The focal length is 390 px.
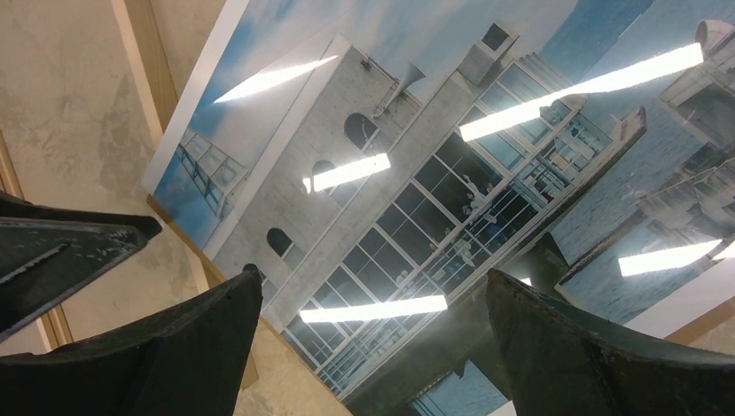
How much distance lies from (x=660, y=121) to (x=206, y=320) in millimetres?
188

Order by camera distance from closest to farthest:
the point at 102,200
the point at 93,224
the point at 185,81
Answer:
the point at 93,224 < the point at 185,81 < the point at 102,200

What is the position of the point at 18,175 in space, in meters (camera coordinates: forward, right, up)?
(0.456, -0.409, 0.038)

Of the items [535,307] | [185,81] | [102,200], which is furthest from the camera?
[102,200]

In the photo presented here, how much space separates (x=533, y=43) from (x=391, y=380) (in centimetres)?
21.2

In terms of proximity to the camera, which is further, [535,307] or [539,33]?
[539,33]

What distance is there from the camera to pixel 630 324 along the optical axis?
7.02 inches

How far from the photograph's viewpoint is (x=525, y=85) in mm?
181

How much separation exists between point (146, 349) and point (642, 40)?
0.203 meters

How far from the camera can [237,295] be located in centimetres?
12.1

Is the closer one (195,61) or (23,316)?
(23,316)

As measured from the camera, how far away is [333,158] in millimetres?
239

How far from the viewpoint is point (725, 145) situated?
150 mm

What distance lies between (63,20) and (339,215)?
0.328 meters

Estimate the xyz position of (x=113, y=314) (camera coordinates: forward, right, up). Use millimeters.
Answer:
(417, -275, -115)

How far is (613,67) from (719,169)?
2.35 inches

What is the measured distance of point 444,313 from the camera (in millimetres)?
223

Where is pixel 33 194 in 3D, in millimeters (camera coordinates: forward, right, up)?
(448, -385, 15)

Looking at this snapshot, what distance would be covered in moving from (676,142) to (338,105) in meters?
0.168

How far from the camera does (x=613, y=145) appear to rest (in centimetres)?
16.9

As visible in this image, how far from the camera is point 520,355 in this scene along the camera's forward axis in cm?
11.0

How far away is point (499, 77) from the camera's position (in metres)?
0.186

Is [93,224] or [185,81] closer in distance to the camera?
[93,224]
